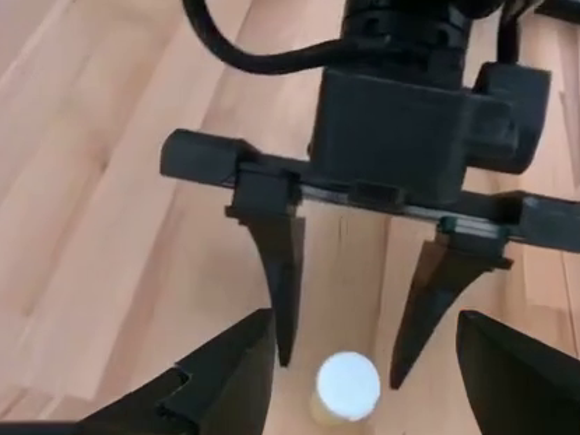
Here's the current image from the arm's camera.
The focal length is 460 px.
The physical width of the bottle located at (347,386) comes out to 2.7cm.
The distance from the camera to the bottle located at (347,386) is 18.3cm.
